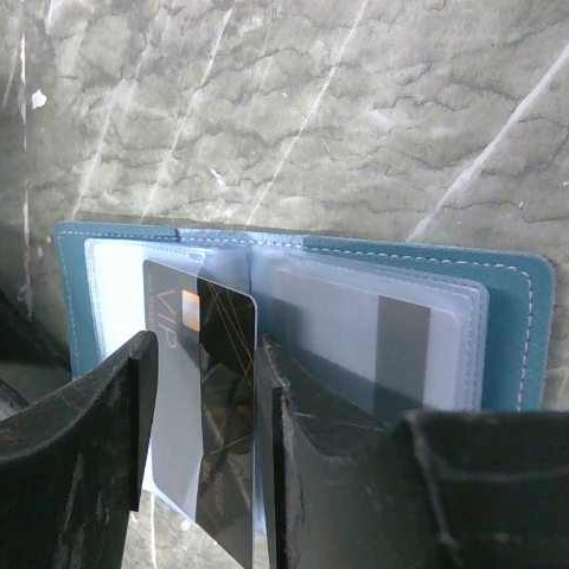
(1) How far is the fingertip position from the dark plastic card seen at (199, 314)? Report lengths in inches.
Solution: approximately 0.4 in
